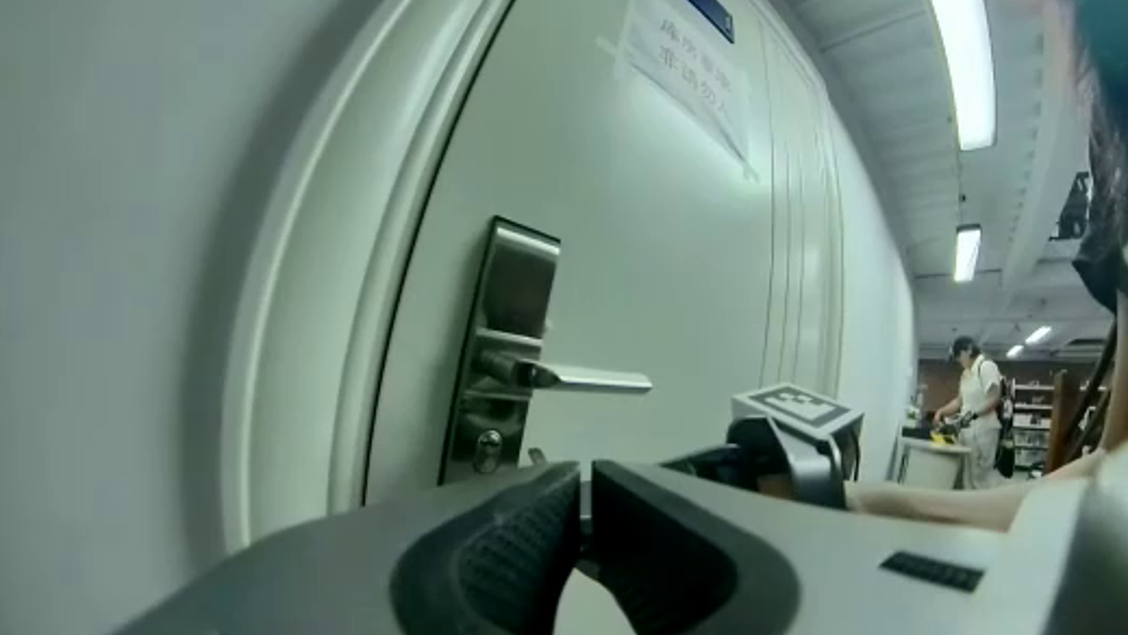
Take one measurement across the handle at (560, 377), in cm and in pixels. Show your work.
Physical size ~ 15.2 cm
Opposite edges: (476, 364), (645, 391)
Size in the image = sqrt((645 - 476)**2 + (391 - 364)**2) = 171 px
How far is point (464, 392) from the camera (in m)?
0.259
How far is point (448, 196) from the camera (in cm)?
26.6
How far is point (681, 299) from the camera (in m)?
0.422
